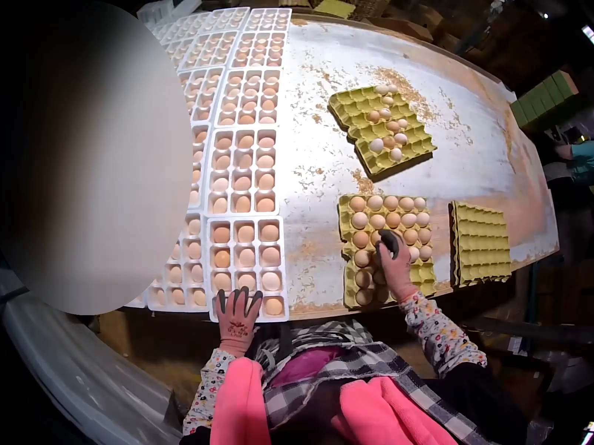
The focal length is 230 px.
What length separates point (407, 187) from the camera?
64.5cm

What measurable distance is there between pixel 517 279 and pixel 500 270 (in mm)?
1626

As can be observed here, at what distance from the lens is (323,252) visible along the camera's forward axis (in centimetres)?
58.9

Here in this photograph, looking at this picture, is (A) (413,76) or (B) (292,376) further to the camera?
(A) (413,76)

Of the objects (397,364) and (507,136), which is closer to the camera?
(397,364)

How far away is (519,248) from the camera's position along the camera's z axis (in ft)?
2.274

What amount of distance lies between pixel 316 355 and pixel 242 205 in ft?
1.260

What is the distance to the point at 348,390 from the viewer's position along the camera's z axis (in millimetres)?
164

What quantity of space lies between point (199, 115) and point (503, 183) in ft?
4.100

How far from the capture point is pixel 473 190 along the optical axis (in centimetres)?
66.6

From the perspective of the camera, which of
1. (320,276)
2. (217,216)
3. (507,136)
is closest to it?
(217,216)

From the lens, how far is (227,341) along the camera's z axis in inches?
16.83

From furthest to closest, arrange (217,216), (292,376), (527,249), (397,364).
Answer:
(527,249) → (217,216) → (292,376) → (397,364)

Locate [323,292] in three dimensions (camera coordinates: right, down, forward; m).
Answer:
(0.067, 0.181, 0.572)

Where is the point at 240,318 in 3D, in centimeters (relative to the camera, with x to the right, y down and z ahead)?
(-12.3, 19.9, 43.8)

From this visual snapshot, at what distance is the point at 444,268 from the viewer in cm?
61.4

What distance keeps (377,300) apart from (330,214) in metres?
0.265

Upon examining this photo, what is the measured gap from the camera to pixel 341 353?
0.281 metres

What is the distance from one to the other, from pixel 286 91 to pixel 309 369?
754mm

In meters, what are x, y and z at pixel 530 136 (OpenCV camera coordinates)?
(1.644, -0.638, 0.883)

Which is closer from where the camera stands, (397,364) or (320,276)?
(397,364)

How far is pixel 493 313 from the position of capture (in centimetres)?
130.4

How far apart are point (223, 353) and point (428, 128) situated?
94.9 centimetres
